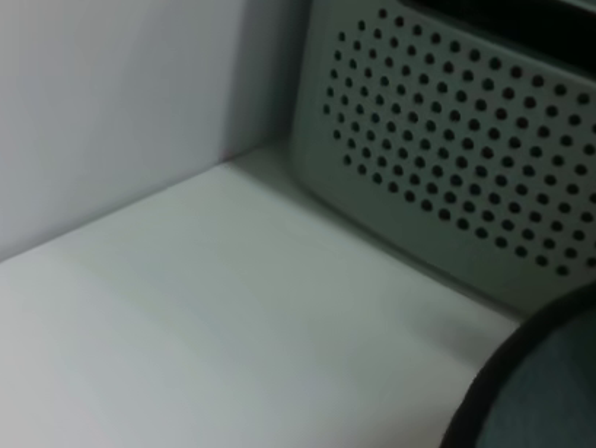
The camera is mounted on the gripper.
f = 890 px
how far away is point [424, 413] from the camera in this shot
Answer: 37.1 cm.
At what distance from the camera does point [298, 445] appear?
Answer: 34.1 cm.
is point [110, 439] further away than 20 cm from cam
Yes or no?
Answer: Yes.
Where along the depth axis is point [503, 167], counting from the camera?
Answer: 40.9 cm.
